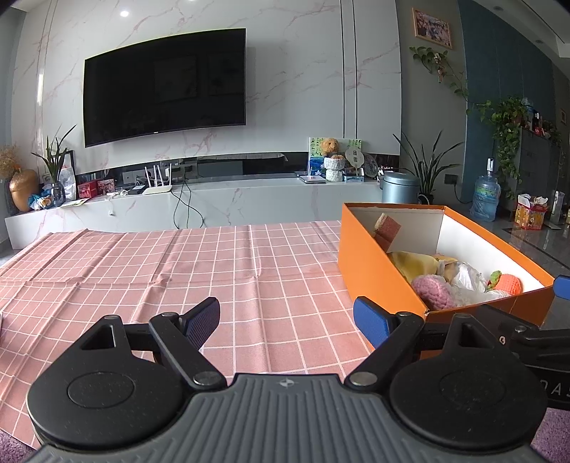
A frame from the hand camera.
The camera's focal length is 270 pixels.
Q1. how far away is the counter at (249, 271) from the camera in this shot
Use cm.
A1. Roughly 46.4 cm from the viewpoint.

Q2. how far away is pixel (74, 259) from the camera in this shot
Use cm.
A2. Roughly 48.3 cm from the viewpoint.

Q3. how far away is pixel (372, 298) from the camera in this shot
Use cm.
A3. Roughly 28.9 cm from the viewpoint.

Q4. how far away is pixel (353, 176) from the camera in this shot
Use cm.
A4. Roughly 180.3 cm from the viewpoint.

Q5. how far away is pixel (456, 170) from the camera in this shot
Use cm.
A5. Roughly 205.3 cm from the viewpoint.

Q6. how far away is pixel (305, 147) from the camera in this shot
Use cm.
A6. Roughly 180.4 cm from the viewpoint.

